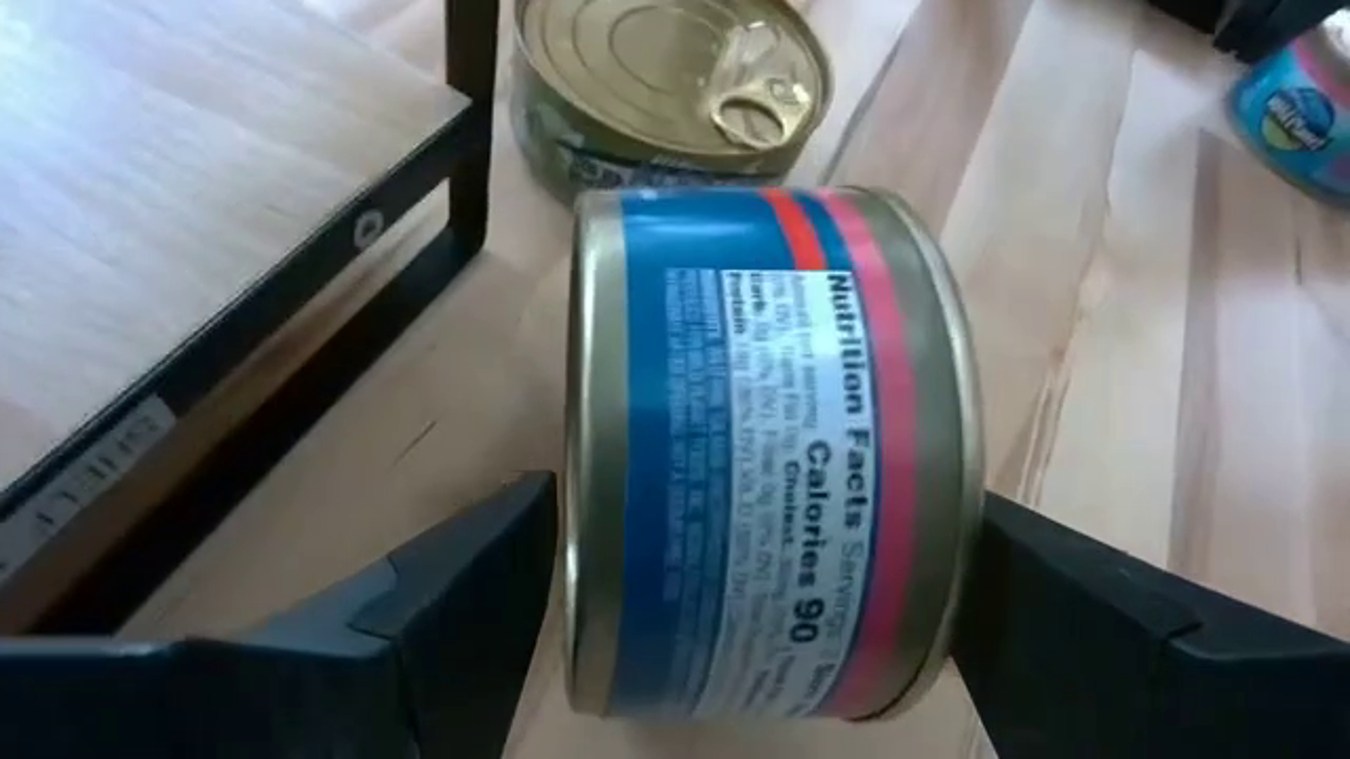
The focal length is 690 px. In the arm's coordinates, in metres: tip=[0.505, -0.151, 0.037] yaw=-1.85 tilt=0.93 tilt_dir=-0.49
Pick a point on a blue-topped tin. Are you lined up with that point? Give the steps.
Blue-topped tin: pixel (1298, 95)
Where the gripper would land if lowered straight down: (742, 504)
Gap right in the image: about 0.258 m
Gap up in the image: about 0.207 m
Image right, in the arm's axes = (cos(yaw), sin(yaw)) = (cos(-1.85), sin(-1.85)) = (-0.276, -0.961)
Image up, in the arm's axes = (-sin(yaw), cos(yaw)) = (0.961, -0.276)
Move = gap right * image right + gap up * image up = 0.258 * (-0.276, -0.961) + 0.207 * (0.961, -0.276) = (0.128, -0.305) m
New position = tip + move = (0.505, -0.151) + (0.128, -0.305) = (0.633, -0.456) m
Distance to move = sqrt(0.128^2 + (-0.305)^2) = 0.331 m
Lined up (within 0.02 m)? 0.331 >= 0.02, so no
